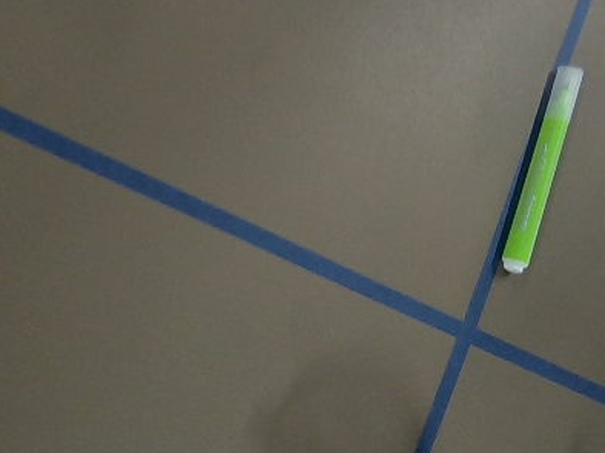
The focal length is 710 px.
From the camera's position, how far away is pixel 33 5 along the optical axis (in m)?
0.329

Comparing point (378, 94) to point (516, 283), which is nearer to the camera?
point (378, 94)

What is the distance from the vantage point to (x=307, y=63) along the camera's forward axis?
0.376m

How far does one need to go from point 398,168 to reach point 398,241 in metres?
0.041

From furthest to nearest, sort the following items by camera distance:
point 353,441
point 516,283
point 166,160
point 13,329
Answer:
point 516,283 → point 353,441 → point 166,160 → point 13,329

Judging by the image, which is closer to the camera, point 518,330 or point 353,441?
point 353,441

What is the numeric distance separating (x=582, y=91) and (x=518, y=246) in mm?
115

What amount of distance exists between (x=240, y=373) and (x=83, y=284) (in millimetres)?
89

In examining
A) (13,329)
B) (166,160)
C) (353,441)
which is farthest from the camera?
(353,441)

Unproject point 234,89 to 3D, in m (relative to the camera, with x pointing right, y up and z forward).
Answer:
(-0.035, 0.070, 0.362)

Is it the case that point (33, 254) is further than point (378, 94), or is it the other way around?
point (378, 94)

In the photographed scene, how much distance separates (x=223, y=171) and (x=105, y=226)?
0.063m

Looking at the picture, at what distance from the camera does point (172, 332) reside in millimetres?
353

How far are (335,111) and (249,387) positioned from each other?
15.1 cm

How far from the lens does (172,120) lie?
352 mm

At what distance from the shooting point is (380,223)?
39.2cm

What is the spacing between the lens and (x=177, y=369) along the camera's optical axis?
13.95 inches

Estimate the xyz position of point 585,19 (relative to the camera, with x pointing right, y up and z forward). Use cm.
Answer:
(18.1, 13.3, 44.2)

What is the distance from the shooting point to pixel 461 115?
0.410 metres

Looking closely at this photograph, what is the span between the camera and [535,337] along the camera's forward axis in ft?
1.409

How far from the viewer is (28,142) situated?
329 millimetres

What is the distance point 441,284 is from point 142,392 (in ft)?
0.563

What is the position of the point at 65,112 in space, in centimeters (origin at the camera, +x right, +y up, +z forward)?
(-11.0, 5.3, 33.4)
